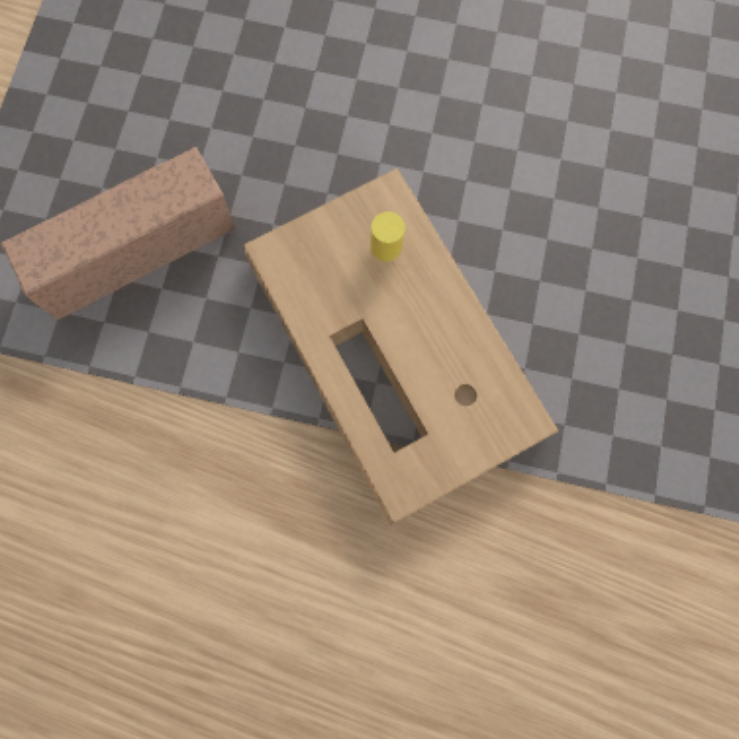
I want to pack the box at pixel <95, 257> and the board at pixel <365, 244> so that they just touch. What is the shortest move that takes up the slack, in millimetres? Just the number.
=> 14
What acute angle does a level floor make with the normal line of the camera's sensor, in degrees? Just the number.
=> 78
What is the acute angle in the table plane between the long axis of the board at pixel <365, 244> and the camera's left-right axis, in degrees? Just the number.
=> 61
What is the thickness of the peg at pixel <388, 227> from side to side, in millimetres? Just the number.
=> 11
